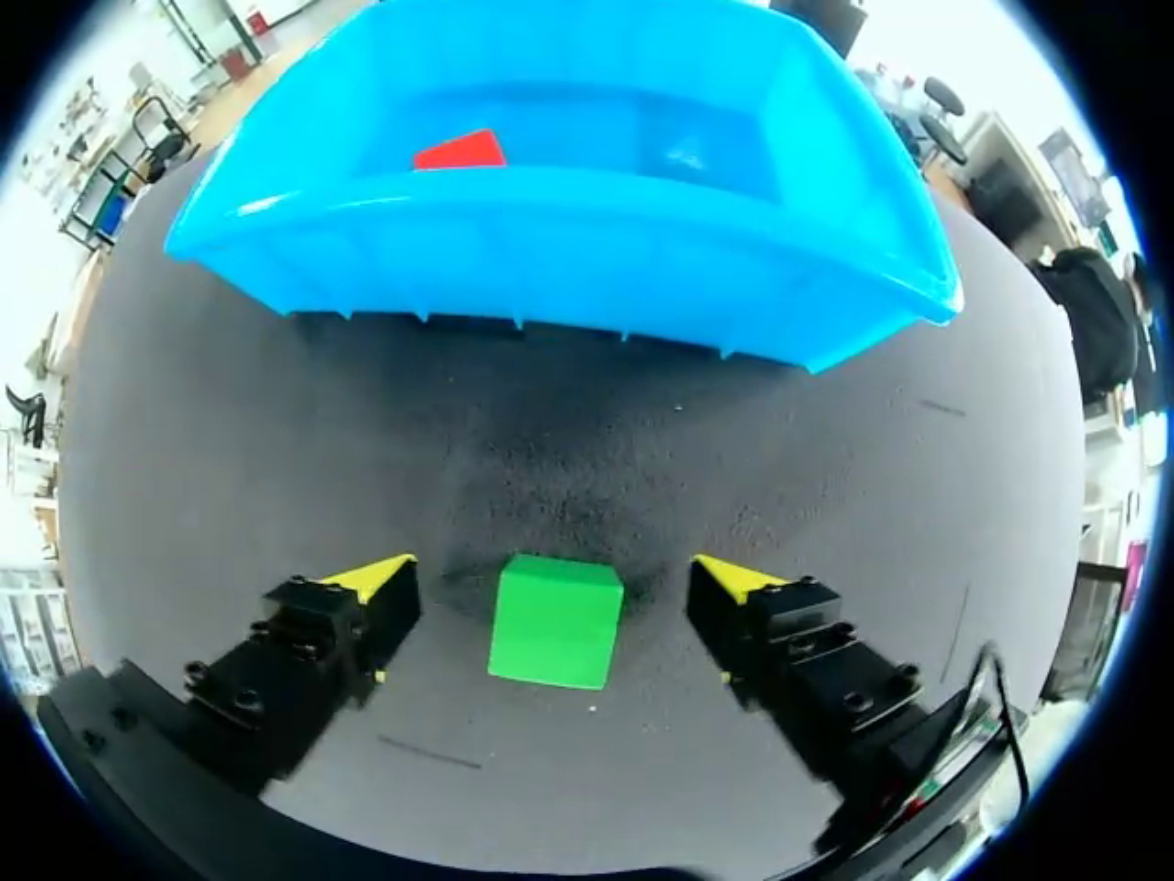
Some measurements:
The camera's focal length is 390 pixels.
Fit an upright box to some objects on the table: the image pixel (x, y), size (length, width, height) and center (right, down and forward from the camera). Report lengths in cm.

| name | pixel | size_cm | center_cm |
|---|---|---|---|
| green cube | [556, 621] | [3.2, 3.0, 3.0] | [-0.7, 4.8, 10.0] |

